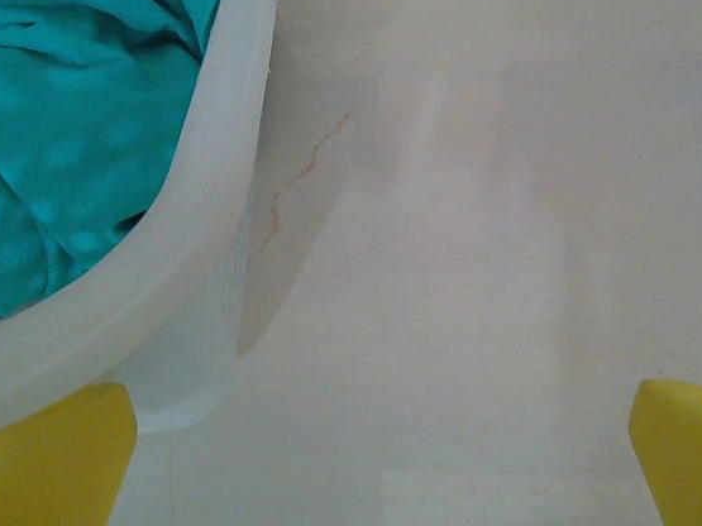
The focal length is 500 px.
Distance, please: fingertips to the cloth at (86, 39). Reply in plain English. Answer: From the end effector fingertips to the cloth at (86, 39) it is 17.3 centimetres.
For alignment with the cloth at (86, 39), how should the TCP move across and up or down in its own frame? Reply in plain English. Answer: To line the gripper up with the cloth at (86, 39) in its own frame, it should move 10.8 centimetres to the left and 5.4 centimetres up.
